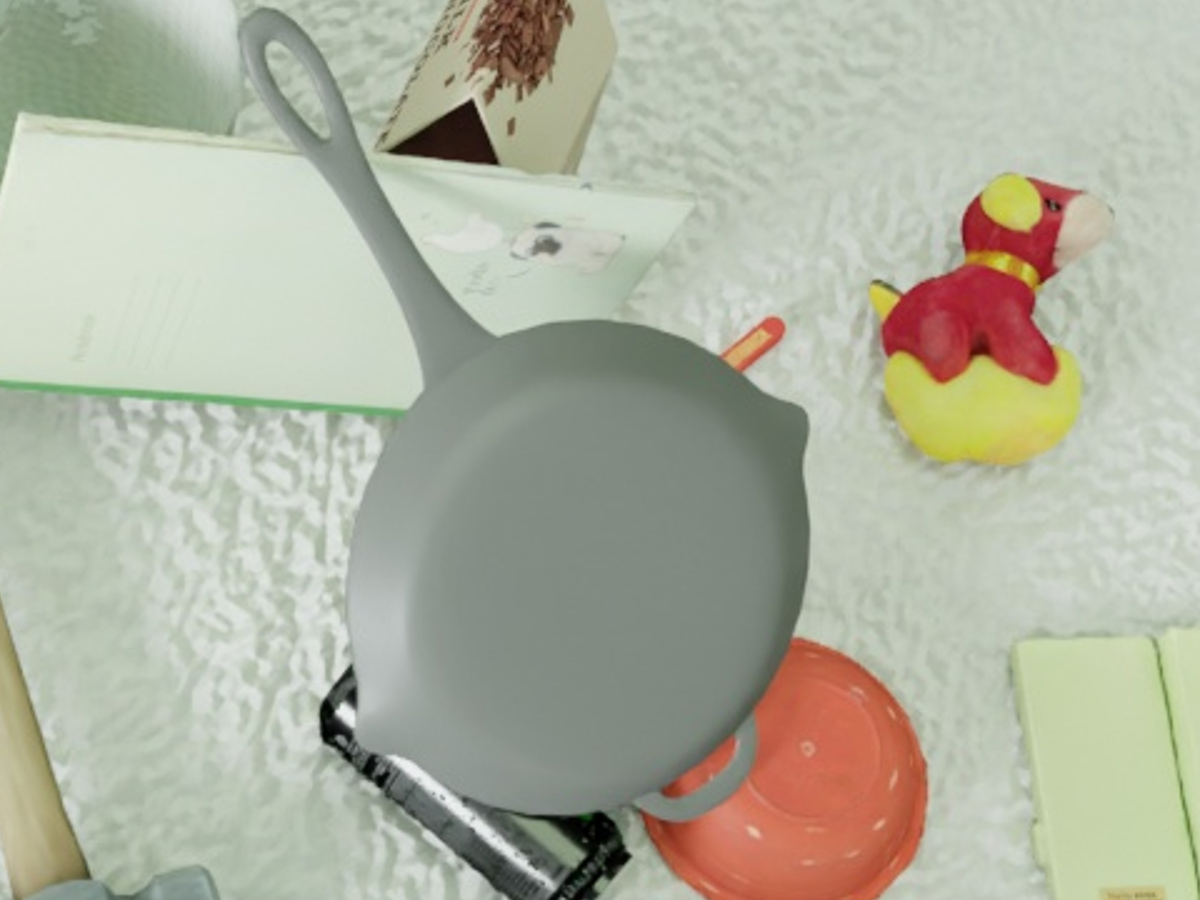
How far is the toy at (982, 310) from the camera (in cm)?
103.4
